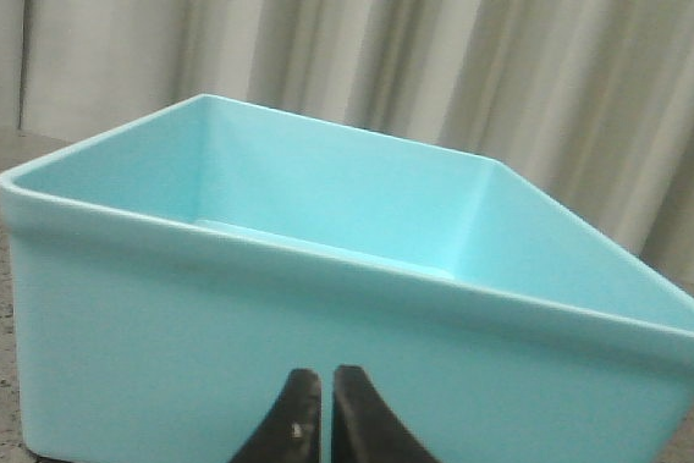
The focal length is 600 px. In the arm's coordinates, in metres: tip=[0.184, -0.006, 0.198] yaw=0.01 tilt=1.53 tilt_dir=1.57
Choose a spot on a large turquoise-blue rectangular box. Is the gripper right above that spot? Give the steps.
Large turquoise-blue rectangular box: pixel (215, 244)
Going straight down, the gripper lands: below the image
Offset right in the image ≈ -0.033 m
Offset up in the image ≈ 0.078 m
Image right, in the arm's axes = (cos(yaw), sin(yaw)) = (cos(0.01), sin(0.01)) = (1.000, 0.010)
Image up, in the arm's axes = (-sin(yaw), cos(yaw)) = (-0.010, 1.000)
Move = offset right × image right + offset up × image up = -0.033 × (1.000, 0.010) + 0.078 × (-0.010, 1.000) = (-0.034, 0.078) m
New position = tip + move = (0.184, -0.006) + (-0.034, 0.078) = (0.150, 0.072) m
Distance to move = √((-0.034)² + 0.078²) = 0.085 m
Lined up (within 0.02 m)? 0.085 ≥ 0.02, so no
